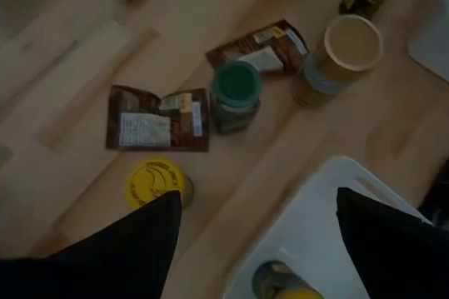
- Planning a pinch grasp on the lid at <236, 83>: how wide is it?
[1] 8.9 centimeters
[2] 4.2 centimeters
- [2] 4.2 centimeters
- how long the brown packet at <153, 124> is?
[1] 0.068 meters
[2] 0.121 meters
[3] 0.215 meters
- [2] 0.121 meters
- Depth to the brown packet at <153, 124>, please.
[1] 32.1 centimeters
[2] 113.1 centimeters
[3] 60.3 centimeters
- [1] 32.1 centimeters
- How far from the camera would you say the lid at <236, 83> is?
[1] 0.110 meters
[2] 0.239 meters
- [2] 0.239 meters
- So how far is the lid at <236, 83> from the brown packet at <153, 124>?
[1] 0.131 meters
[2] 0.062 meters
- [1] 0.131 meters
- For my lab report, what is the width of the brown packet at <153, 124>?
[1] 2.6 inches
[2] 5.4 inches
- [1] 2.6 inches
